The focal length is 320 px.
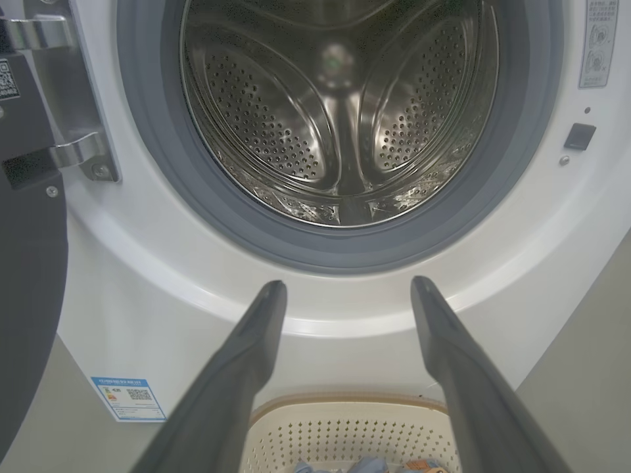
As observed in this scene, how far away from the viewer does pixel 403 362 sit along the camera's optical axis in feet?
1.302

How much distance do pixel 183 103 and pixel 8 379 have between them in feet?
0.751

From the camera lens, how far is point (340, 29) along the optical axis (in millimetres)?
512

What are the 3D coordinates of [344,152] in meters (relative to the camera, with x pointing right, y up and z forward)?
(0.057, 0.157, 0.616)

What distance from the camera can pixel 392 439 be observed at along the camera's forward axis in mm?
417

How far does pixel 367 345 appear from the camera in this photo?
1.238ft

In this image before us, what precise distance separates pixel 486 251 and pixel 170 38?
1.089 ft

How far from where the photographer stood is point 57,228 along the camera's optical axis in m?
0.244

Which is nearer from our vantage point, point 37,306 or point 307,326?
point 37,306

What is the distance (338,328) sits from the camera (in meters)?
0.372

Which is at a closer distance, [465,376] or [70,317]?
[465,376]

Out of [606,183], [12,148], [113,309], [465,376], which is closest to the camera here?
[465,376]

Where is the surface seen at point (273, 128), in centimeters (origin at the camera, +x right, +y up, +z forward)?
(-7.3, 19.3, 60.4)

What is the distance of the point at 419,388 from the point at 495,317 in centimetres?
15.8

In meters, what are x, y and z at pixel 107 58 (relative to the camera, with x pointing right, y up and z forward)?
(-0.143, 0.123, 0.242)

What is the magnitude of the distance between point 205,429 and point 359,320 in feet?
1.069

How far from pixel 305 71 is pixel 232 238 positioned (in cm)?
36.4

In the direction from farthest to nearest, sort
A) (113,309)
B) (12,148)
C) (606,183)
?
(113,309), (606,183), (12,148)

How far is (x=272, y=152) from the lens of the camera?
0.623m

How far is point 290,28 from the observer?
1.697ft

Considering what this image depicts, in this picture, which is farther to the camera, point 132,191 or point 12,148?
point 132,191

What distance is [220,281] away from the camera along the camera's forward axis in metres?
0.346

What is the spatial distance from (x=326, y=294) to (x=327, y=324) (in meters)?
0.041
